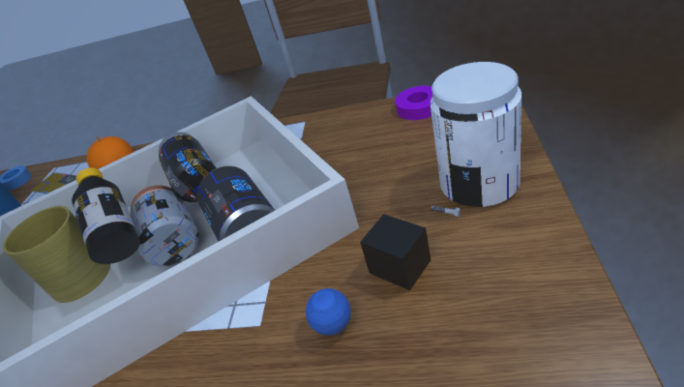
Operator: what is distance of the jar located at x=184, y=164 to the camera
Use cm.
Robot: 55.0 cm.
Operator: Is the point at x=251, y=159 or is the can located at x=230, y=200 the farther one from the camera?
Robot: The point at x=251, y=159.
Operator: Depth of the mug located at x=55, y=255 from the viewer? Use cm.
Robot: 50.3 cm.
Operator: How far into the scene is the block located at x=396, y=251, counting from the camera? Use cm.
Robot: 42.5 cm.
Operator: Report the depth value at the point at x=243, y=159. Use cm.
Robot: 70.2 cm.
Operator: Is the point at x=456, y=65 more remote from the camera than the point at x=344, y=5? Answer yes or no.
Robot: Yes.
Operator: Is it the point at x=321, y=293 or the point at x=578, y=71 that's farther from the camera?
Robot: The point at x=578, y=71.
